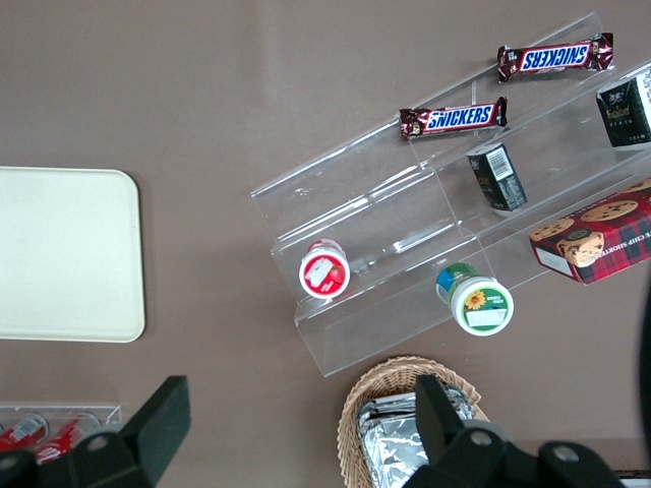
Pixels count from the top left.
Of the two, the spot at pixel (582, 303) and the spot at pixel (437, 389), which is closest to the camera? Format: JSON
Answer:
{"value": "spot at pixel (437, 389)"}
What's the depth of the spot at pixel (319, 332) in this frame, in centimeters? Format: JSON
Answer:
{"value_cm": 55.2}
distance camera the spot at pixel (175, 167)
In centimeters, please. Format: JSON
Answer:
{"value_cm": 55.7}
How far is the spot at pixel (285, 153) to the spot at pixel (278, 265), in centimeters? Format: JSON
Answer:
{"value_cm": 15.8}
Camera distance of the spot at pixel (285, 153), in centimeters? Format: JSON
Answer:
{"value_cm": 54.9}
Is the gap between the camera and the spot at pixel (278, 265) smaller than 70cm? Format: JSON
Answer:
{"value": true}
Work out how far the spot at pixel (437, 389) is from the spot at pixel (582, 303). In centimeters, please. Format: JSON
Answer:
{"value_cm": 55.9}
